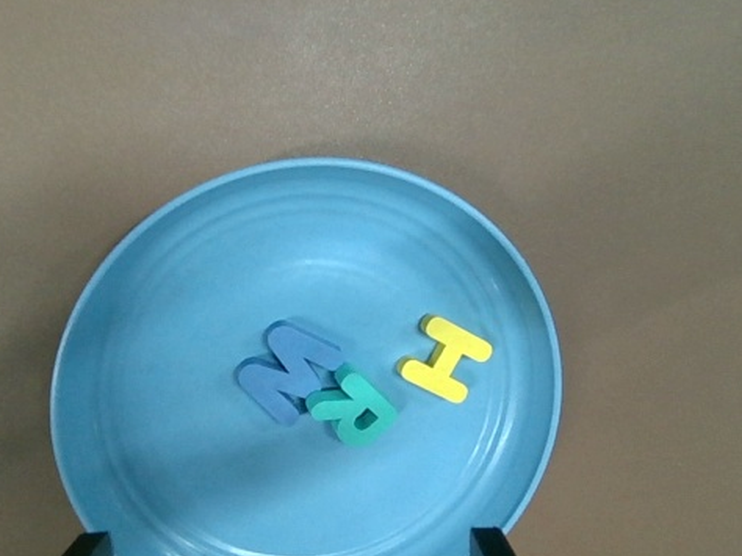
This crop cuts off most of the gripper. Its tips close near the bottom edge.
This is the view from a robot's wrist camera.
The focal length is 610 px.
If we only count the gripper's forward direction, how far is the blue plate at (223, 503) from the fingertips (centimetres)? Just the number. 9.2
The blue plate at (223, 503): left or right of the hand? left
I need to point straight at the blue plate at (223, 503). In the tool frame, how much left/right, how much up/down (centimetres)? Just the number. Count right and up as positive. (-3.6, -3.1)
